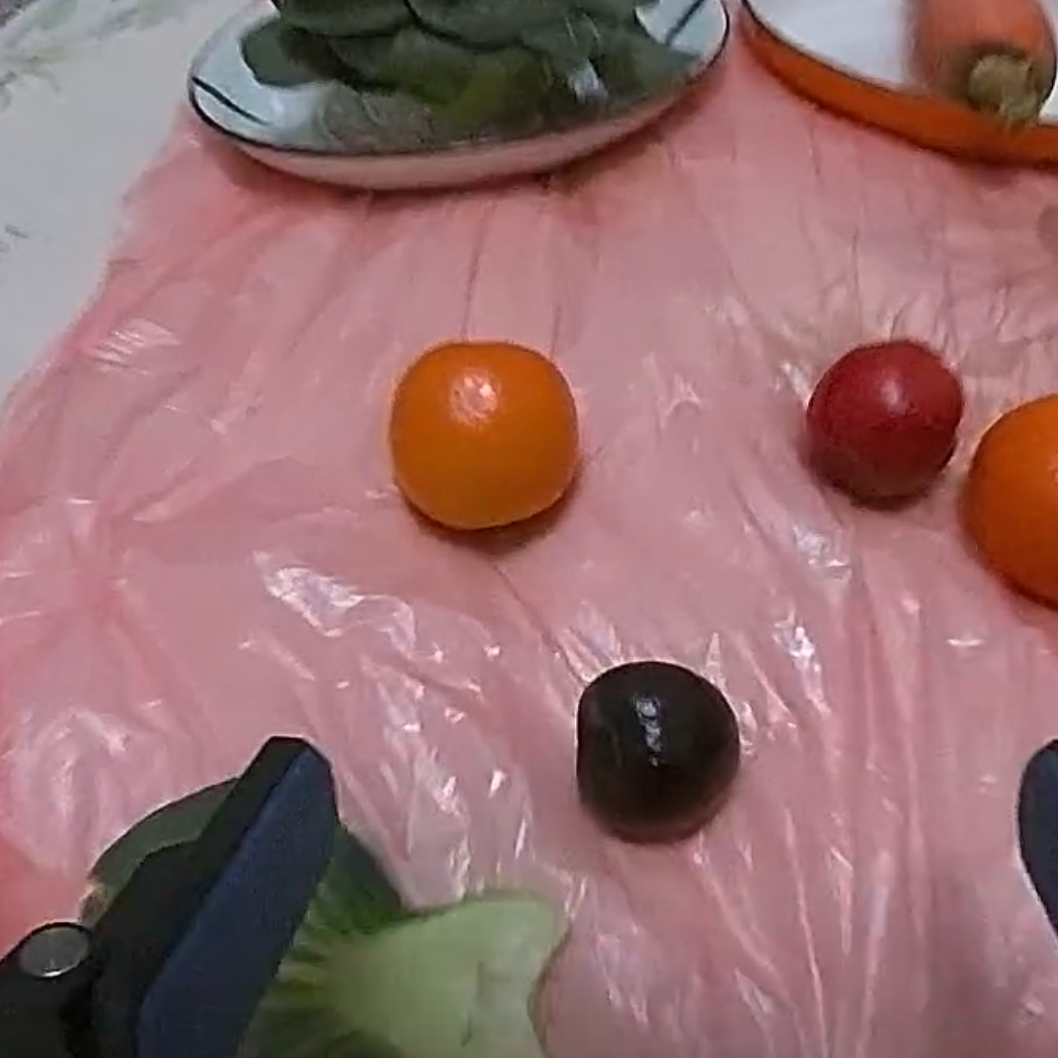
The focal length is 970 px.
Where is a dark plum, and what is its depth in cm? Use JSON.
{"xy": [660, 749], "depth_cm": 14.7}
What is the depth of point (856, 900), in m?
0.147
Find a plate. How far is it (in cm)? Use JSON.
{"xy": [255, 117], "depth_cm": 27.0}
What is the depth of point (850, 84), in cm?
29.3
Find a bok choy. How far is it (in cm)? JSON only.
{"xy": [428, 1001], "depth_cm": 12.7}
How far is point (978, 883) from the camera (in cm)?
14.8
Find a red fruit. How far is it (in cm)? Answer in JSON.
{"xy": [881, 417], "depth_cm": 18.9}
